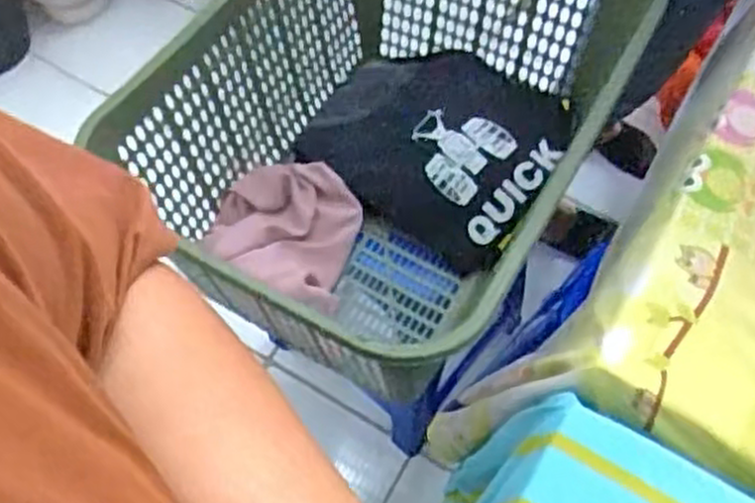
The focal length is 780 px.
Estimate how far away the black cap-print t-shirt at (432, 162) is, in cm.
101.7
